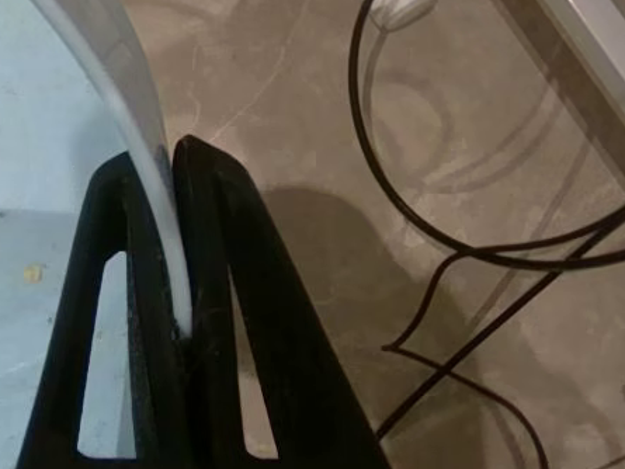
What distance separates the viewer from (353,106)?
68.2 centimetres

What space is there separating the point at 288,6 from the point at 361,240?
7.14 inches

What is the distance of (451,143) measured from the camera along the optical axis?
0.69m

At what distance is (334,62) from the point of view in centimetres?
68.4

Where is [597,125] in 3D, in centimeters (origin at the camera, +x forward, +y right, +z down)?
(71.3, 19.7, -7.9)

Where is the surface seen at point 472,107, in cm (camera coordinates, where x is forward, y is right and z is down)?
(69.8, 11.0, -9.2)

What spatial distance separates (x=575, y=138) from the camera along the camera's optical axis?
0.71 metres

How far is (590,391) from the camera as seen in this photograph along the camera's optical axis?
696mm

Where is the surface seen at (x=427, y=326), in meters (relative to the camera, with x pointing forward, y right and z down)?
(0.674, 0.076, 0.064)

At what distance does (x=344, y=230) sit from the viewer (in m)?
0.67

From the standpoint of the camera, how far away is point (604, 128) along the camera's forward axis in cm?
71.5

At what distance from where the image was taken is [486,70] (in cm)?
70.3

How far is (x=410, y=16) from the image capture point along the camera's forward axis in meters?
0.68

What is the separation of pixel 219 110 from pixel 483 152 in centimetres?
19.1

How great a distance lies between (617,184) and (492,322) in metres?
0.14
